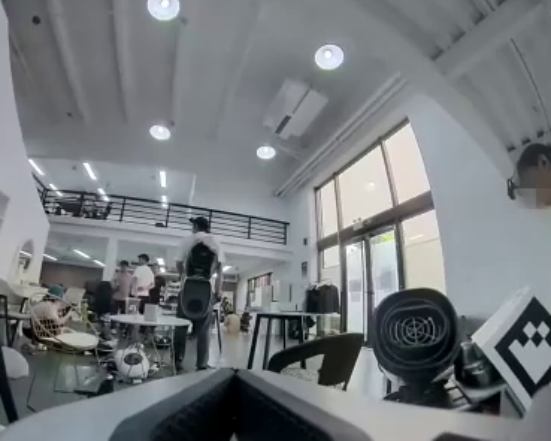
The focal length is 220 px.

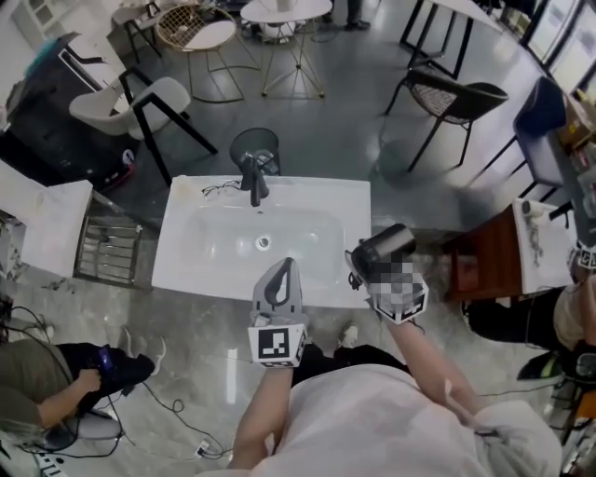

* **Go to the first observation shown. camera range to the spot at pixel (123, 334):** 3.1 m
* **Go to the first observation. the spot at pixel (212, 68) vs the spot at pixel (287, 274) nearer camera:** the spot at pixel (212, 68)
